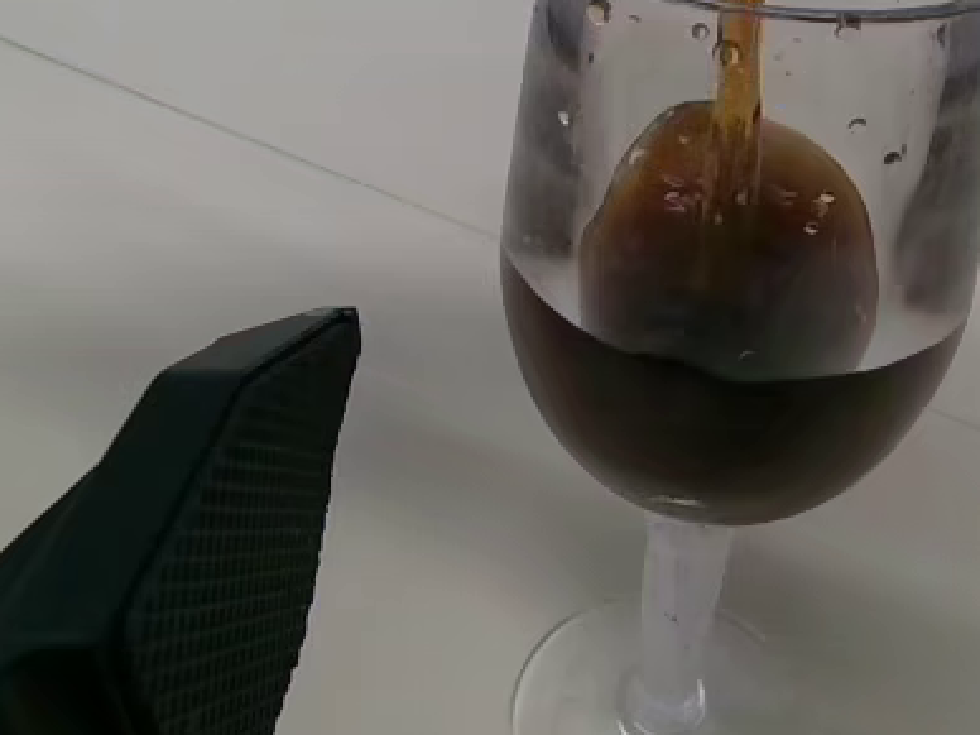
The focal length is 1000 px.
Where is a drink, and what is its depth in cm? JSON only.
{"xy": [716, 397], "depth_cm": 13.5}
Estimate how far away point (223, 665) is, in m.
0.07
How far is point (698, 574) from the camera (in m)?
0.20
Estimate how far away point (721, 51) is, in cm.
12.0
